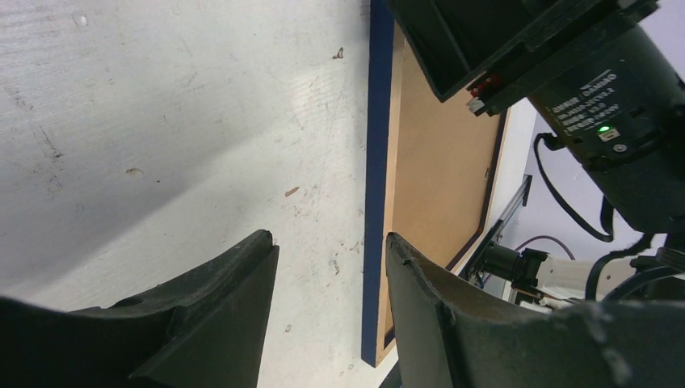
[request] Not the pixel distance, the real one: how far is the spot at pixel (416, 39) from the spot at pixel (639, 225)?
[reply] about 6.3 inches
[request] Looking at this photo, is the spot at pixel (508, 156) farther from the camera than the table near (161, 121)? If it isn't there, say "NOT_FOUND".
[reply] yes
